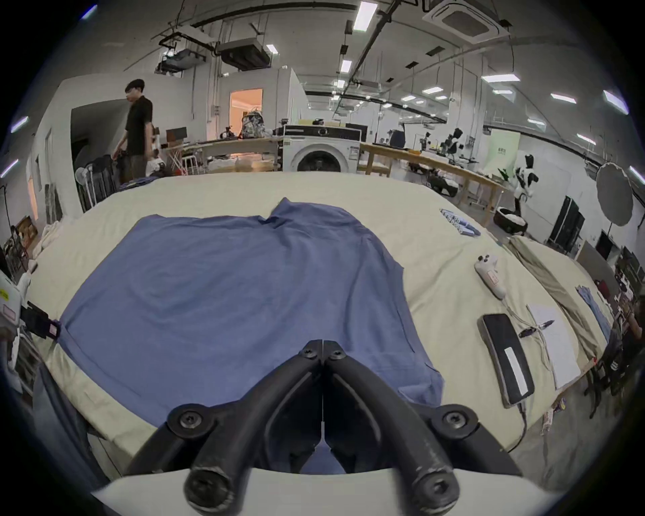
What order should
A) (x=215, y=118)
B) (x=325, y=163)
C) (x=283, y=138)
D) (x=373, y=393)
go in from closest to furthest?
1. (x=373, y=393)
2. (x=283, y=138)
3. (x=325, y=163)
4. (x=215, y=118)

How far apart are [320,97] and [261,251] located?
28.667 feet

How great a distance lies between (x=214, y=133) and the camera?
4719mm

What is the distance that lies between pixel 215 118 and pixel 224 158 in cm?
479.7

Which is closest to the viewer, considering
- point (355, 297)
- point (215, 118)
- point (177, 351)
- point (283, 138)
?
point (177, 351)

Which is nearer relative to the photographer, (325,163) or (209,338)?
(209,338)

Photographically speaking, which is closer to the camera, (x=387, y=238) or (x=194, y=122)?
(x=387, y=238)

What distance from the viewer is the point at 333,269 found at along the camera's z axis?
1.073ft

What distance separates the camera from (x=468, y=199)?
3.70 meters

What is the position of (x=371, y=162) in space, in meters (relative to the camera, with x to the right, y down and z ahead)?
(0.413, -0.806, 1.459)

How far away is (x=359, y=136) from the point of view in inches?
49.73

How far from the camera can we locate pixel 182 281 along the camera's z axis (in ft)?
0.89

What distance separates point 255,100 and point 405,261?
723.9 centimetres

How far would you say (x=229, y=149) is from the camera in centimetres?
137.9

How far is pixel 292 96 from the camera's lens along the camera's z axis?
4.84 meters

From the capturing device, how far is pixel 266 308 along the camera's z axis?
0.26m

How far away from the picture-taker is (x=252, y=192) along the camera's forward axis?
63.0 cm

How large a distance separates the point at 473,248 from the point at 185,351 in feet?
2.23

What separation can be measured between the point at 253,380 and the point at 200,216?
0.47 m

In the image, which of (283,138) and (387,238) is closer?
(387,238)

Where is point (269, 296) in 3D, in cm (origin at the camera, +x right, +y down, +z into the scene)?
(-7.8, 5.7, 27.2)

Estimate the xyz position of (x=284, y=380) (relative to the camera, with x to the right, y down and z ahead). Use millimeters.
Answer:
(-18, 58, 77)

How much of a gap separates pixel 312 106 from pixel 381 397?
29.282 ft
